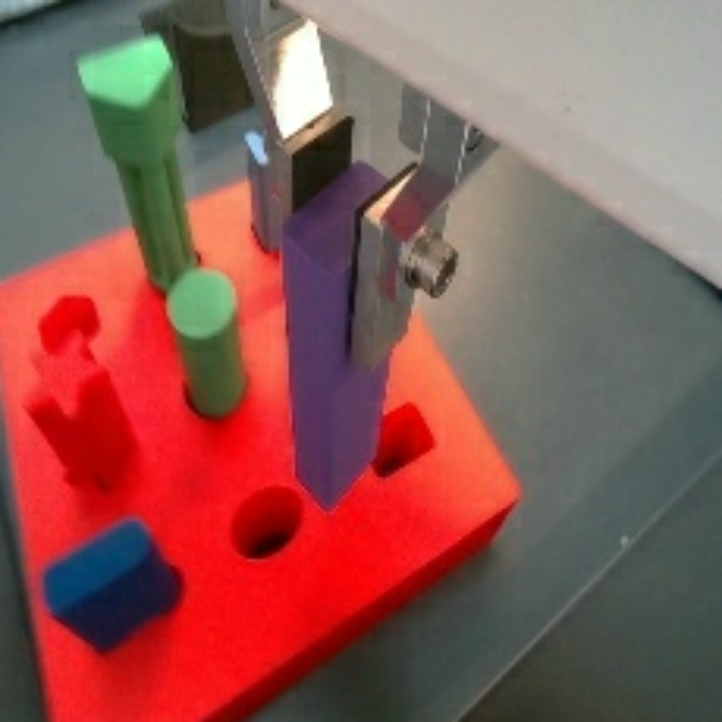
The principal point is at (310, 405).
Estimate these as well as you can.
Q: Could you estimate the x, y, z coordinates of the green peg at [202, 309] relative to the camera? I'd like them in meters, and the axes are x forward, y left, z up.
A: (0.231, 0.051, 0.034)
